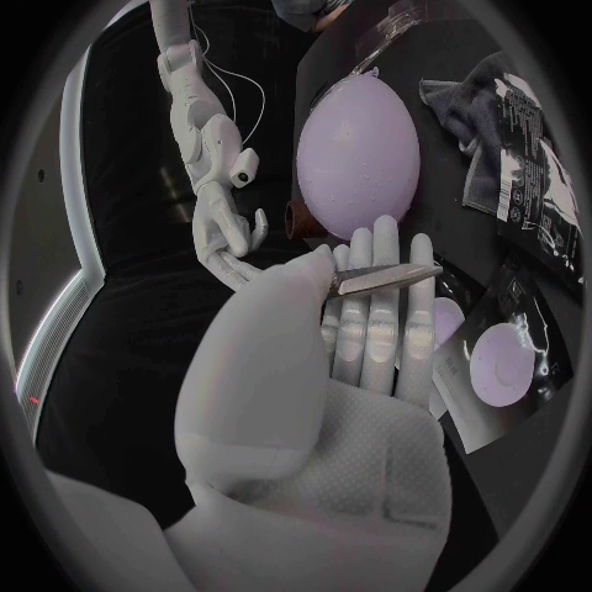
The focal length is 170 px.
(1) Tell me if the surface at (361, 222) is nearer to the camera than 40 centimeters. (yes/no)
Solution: Yes
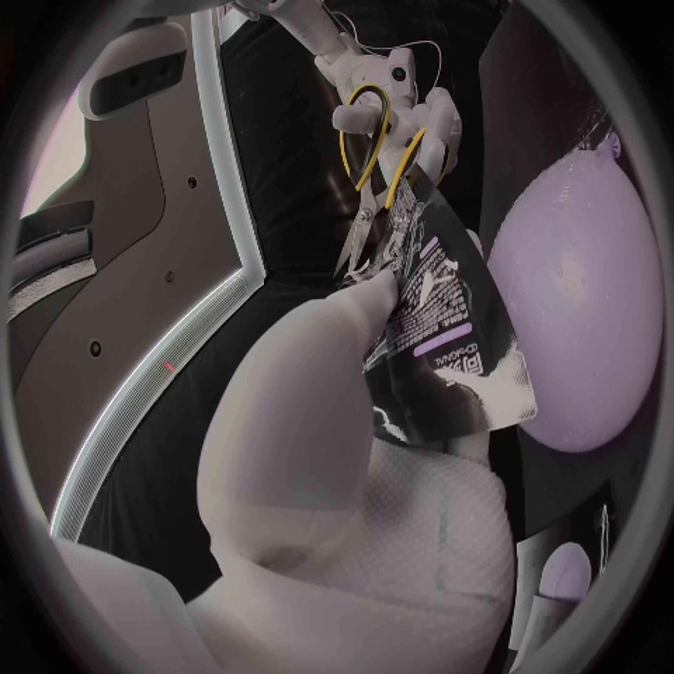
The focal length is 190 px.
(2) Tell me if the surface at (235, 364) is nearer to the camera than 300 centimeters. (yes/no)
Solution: Yes
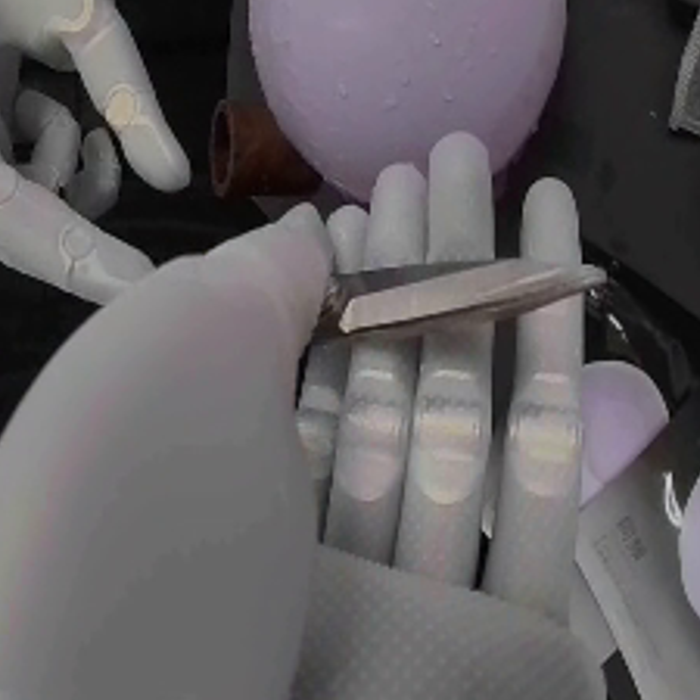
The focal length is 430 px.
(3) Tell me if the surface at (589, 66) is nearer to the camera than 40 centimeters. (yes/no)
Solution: Yes
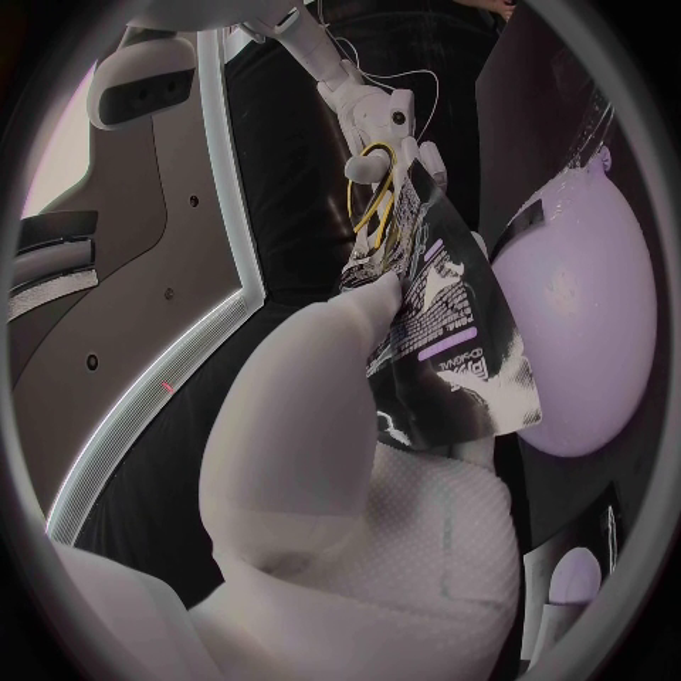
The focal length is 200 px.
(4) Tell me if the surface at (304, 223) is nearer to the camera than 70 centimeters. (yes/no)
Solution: No
